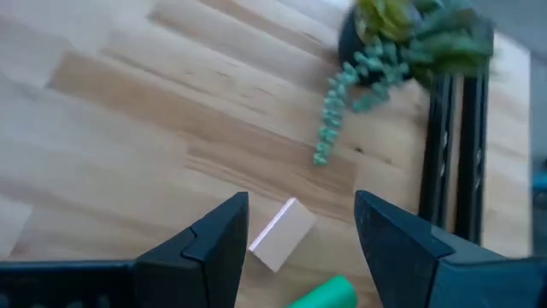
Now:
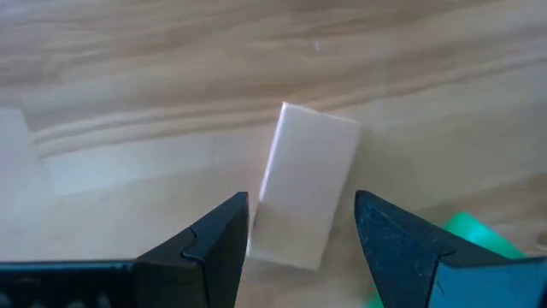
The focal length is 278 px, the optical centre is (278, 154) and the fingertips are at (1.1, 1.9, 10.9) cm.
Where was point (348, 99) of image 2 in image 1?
[314, 209]
